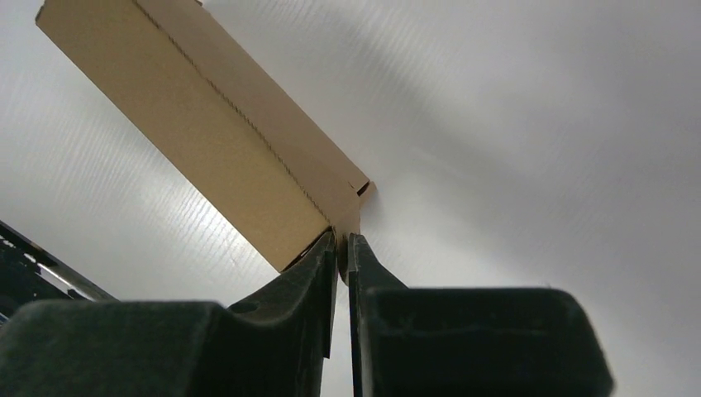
**I'd like to know the distance between the box at [223, 140] and the spot at pixel [133, 106]. Measure in inches. Leave out the unit.**
1.7

**distance from camera to the box at [223, 140] (inches)? Leave out the unit.**
6.5

**Where along the depth axis is the spot at pixel [302, 182], counting from the camera (inches)? Leave out the unit.**
6.5

**Which is nearest the camera out of the spot at pixel [133, 106] and the spot at pixel [326, 307]?**
spot at pixel [326, 307]

**What's the camera depth reading for the spot at pixel [469, 90] (inches)? Leave out the unit.**
9.8

**How far off is the spot at pixel [671, 218] from whoever took this picture (inches)? Leave out the unit.**
9.8

**What distance is the spot at pixel [560, 23] from the camera at (inches)? Leave out the unit.**
9.4

**How far is the spot at pixel [202, 84] from where the picture was taken (inches)? Leave out the unit.**
6.3

